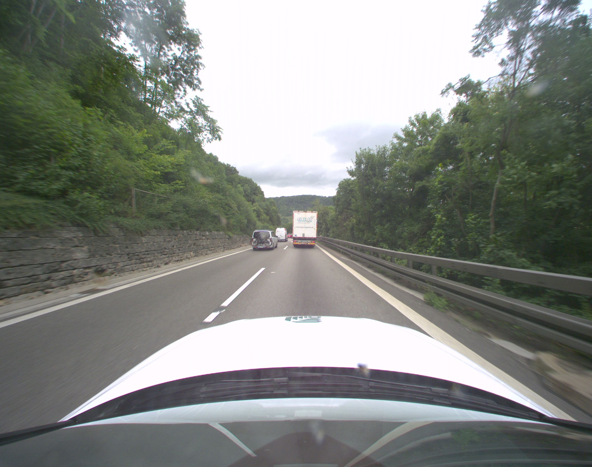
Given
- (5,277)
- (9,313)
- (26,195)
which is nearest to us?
(9,313)

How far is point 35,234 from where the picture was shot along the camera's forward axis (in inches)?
221

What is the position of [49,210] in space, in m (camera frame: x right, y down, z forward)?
(-6.83, -0.59, 6.05)

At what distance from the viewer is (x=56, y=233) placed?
6090 mm

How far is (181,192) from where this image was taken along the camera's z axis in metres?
13.1

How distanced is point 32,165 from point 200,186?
1191 centimetres

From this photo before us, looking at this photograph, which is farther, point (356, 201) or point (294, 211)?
point (356, 201)

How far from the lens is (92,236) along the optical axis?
7111 millimetres

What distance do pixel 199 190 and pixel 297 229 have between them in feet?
31.5

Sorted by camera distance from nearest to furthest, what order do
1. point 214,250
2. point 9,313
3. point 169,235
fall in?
point 9,313
point 169,235
point 214,250

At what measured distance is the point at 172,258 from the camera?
1100 cm

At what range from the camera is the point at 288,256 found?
48.0 ft

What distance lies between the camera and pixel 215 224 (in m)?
19.1

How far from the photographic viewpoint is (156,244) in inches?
399

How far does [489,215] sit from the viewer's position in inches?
427

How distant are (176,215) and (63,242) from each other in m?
6.02

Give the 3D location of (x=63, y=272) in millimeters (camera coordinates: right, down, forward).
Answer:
(-6401, 1067, 5989)

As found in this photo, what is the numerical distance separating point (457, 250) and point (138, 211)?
1698 cm

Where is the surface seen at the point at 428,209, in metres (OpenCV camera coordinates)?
(9.42, -1.63, 16.23)

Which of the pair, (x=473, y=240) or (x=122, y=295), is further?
(x=473, y=240)

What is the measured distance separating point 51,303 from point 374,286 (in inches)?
310

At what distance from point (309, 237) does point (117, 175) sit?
16292 mm

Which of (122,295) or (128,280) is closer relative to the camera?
(122,295)
